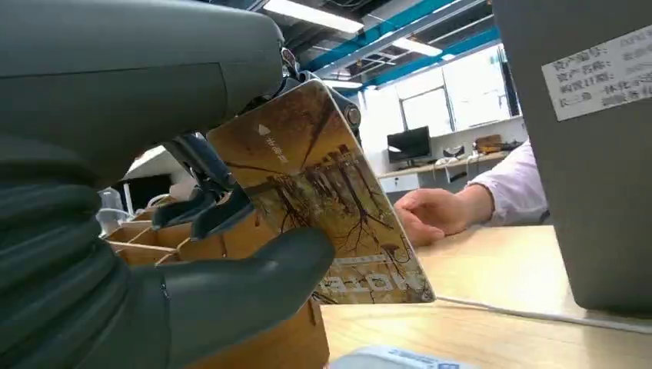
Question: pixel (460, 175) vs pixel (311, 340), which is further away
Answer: When pixel (460, 175) and pixel (311, 340) are compared by camera distance, the farther is pixel (460, 175).

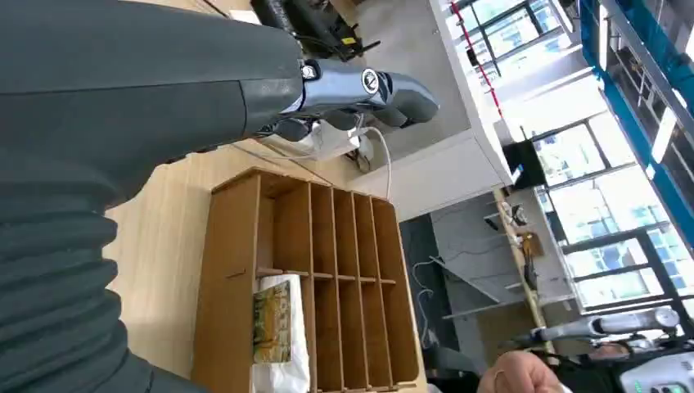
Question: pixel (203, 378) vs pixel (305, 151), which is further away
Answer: When pixel (203, 378) and pixel (305, 151) are compared by camera distance, the farther is pixel (305, 151).

